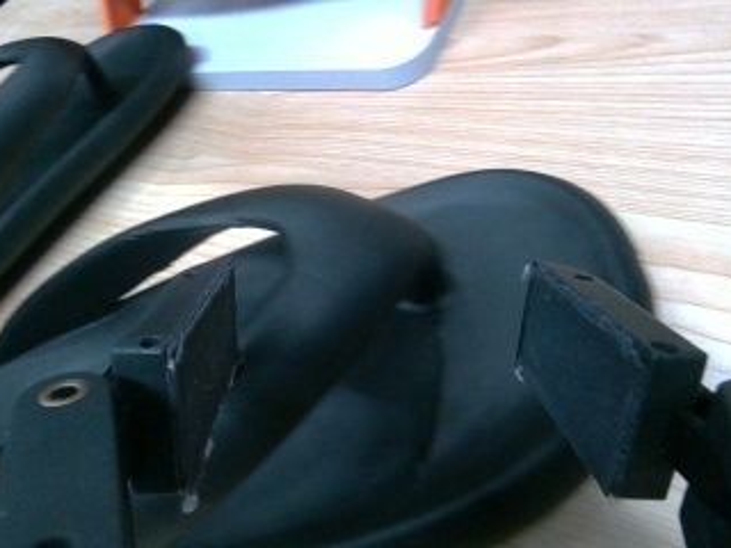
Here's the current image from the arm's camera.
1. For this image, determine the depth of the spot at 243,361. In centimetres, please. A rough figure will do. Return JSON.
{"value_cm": 10}
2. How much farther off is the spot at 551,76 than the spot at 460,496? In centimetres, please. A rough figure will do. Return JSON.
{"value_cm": 12}
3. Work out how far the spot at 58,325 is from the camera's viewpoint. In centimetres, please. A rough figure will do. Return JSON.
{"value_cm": 16}
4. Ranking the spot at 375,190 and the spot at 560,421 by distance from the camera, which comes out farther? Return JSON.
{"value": "spot at 375,190"}
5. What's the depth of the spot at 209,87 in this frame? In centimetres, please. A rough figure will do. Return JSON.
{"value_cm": 29}
